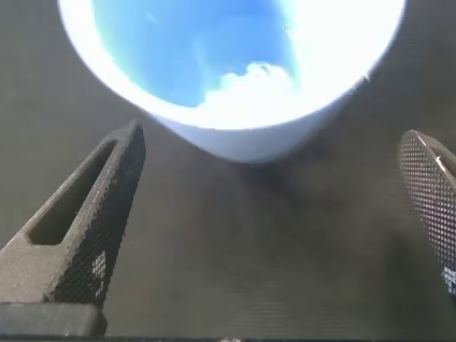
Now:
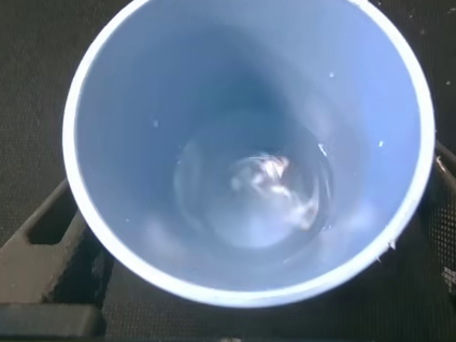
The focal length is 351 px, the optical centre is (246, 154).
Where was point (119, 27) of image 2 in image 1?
out of view
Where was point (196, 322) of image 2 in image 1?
[200, 203]
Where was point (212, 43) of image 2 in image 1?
out of view
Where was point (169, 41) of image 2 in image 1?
out of view
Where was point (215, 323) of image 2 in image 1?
[217, 204]
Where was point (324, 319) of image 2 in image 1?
[315, 199]
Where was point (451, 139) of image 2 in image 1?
[439, 38]
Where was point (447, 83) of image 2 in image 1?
out of view
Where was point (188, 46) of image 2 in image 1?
out of view
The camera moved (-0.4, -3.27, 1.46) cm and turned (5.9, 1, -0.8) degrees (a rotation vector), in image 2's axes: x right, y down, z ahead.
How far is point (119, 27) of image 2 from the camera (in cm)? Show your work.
In image 1: out of view, so can't triangulate
Estimated depth ≈ 9.2 cm
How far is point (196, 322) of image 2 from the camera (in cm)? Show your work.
In image 1: (200, 203)
Lens distortion: small
Corrected for the turn = (200, 203) rotated by (-5.9, -1, 0.8) degrees = (192, 240)
Parallax in y = 240 − 322 = -82 px
Pixels from centre = 240 − 154 = 86 px
Depth = (focal length × move down − pixels from centre × move ahead) / parallax = (351 × (-3.27) − 86 × 1.46) / (-82) = (-1147.77 − 125.56) / (-82) = -1273.33 / (-82) = 15.5 cm
